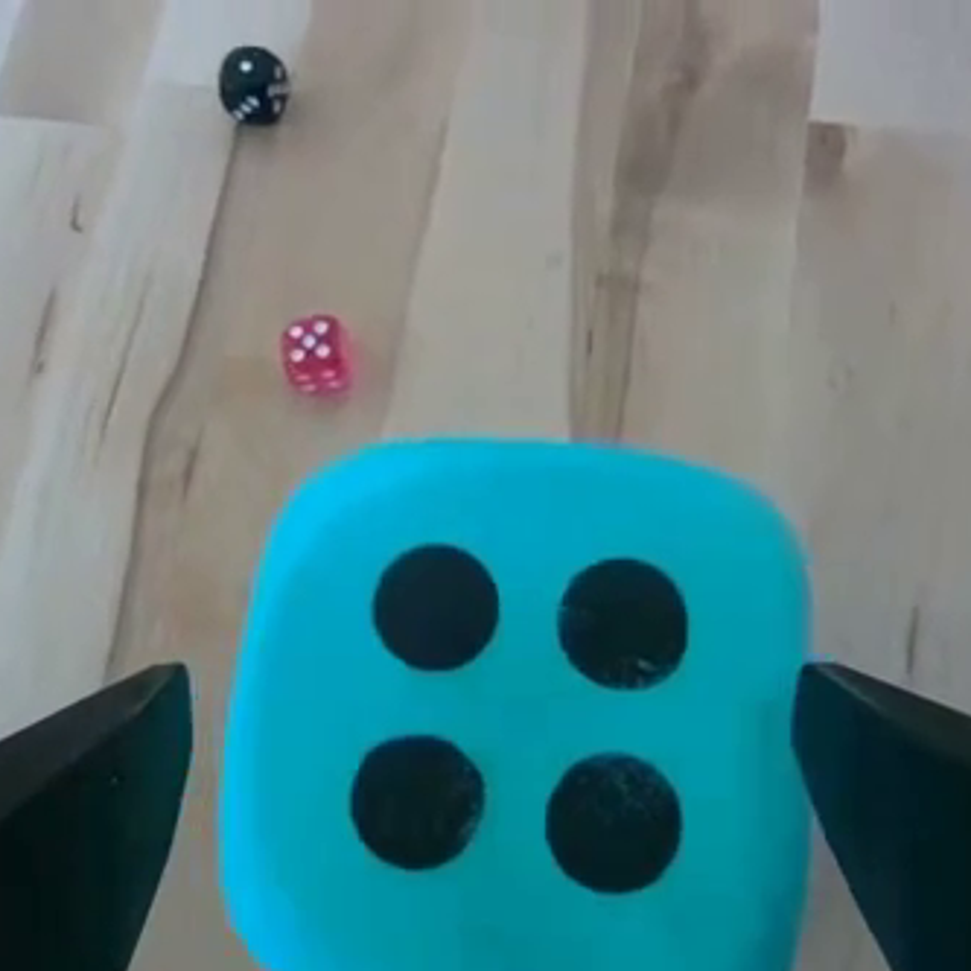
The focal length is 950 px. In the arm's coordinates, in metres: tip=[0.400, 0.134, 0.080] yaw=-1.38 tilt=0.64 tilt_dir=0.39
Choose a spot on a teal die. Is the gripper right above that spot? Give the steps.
Teal die: at (514, 739)
Spot straight below the gripper: (507, 709)
Error right in the picture ~ 0.001 m
Error up in the picture ~ -0.003 m
Picture right, in the arm's axes = (cos(yaw), sin(yaw)) = (cos(-1.38), sin(-1.38)) = (0.190, -0.982)
Picture up, in the arm's axes = (-sin(yaw), cos(yaw)) = (0.982, 0.190)
Move = error right * picture right + error up * picture up = 0.001 * (0.190, -0.982) + (-0.003) * (0.982, 0.190) = (-0.003, -0.002) m
Target = tip + move = (0.400, 0.134) + (-0.003, -0.002) = (0.397, 0.132) m
Distance to move = sqrt((-0.003)**2 + (-0.002)**2) = 0.004 m
Lined up (within 0.02 m)? 0.004 < 0.02, so yes
